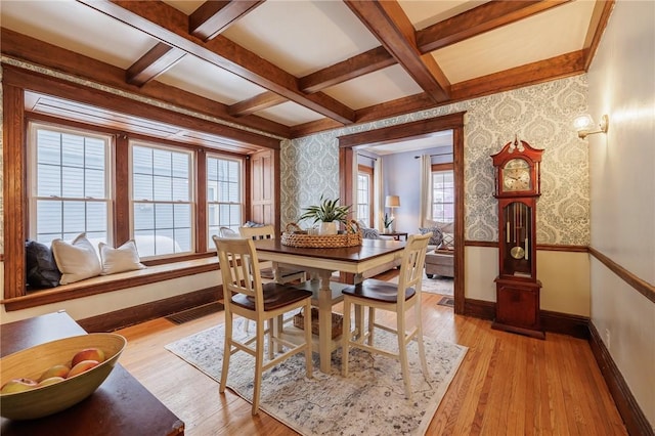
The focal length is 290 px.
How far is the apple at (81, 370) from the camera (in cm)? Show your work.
Opposite edges: (66, 378), (99, 362)
True span ≈ 8.7 cm
Span in the image = sqrt((99 - 66)^2 + (378 - 362)^2) = 37 px
Distance from the camera = focal length * true span / span in the image = 290 * 8.7 / 37 = 68.2 cm
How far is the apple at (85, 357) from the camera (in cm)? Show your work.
Opposite edges: (71, 361), (104, 355)
True span ≈ 8.9 cm
Span in the image = sqrt((104 - 71)^2 + (361 - 355)^2) = 34 px
Distance from the camera = focal length * true span / span in the image = 290 * 8.9 / 34 = 75.9 cm
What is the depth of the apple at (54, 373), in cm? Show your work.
Opposite edges: (41, 374), (69, 369)
True span ≈ 6.9 cm
Span in the image = sqrt((69 - 41)^2 + (374 - 369)^2) = 28 px
Distance from the camera = focal length * true span / span in the image = 290 * 6.9 / 28 = 71.5 cm
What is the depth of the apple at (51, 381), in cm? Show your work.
Opposite edges: (38, 386), (65, 378)
True span ≈ 6.1 cm
Span in the image = sqrt((65 - 38)^2 + (386 - 378)^2) = 28 px
Distance from the camera = focal length * true span / span in the image = 290 * 6.1 / 28 = 63.2 cm
